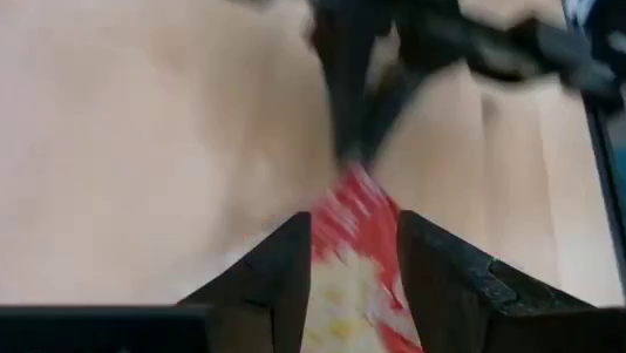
Distance from pixel (607, 212) to the bag @ (352, 250)?

Roughly 0.183 m.

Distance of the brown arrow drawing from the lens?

I don't see any brown arrow drawing in this image.

